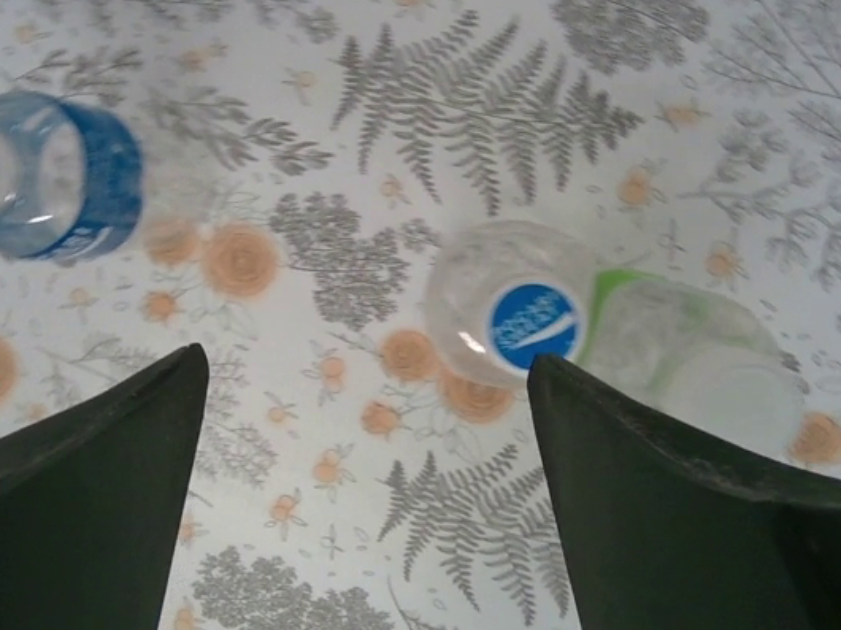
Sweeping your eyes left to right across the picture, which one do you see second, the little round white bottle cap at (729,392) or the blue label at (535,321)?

The little round white bottle cap.

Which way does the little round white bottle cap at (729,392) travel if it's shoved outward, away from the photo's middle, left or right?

Right.

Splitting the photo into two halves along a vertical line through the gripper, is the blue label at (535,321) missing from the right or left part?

Left.

